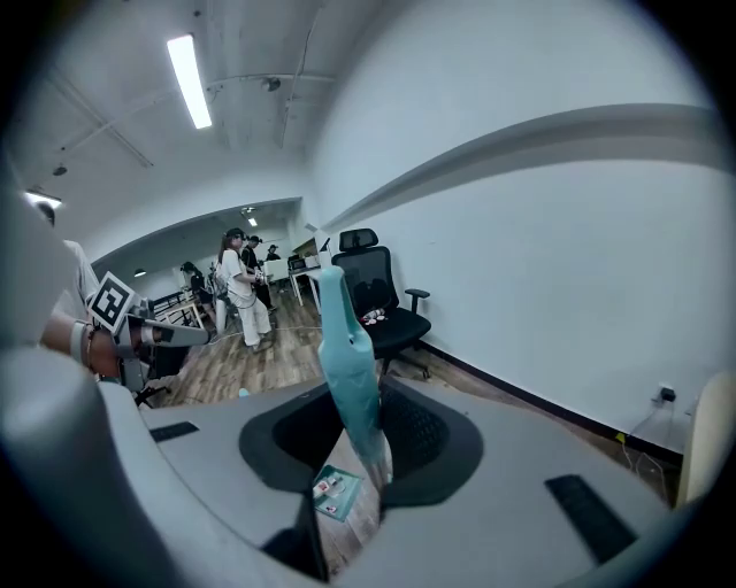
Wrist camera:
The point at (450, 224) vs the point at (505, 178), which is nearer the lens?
the point at (505, 178)

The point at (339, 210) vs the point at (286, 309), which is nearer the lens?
the point at (339, 210)

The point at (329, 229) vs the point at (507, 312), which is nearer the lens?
the point at (507, 312)

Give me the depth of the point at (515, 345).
82.1 cm

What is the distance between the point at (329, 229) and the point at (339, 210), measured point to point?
88.9 cm

